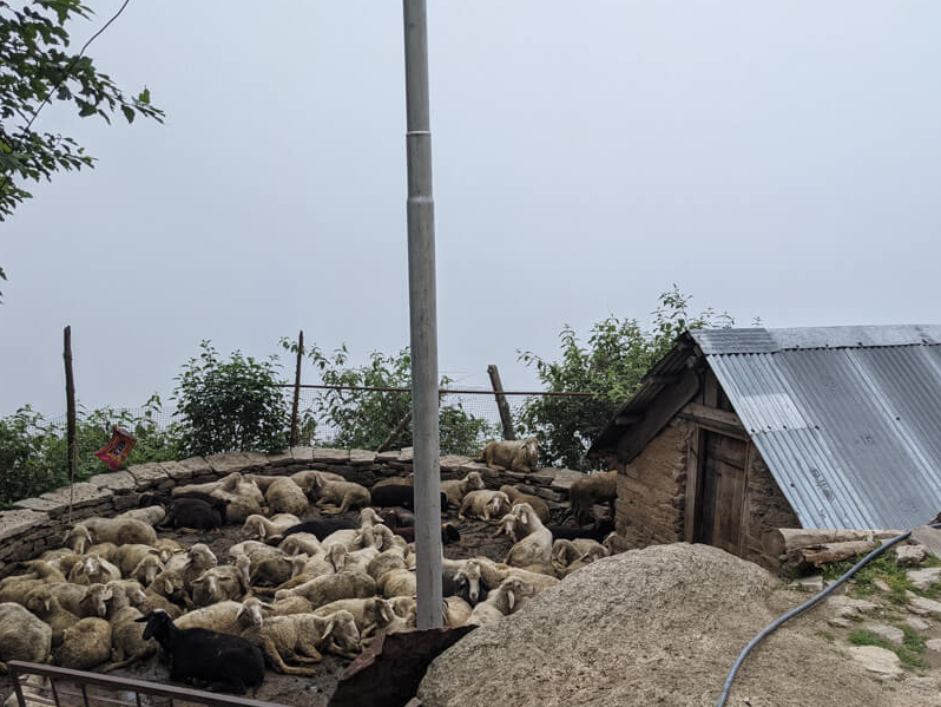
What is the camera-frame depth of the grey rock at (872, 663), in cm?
455.1
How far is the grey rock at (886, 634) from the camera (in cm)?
491.4
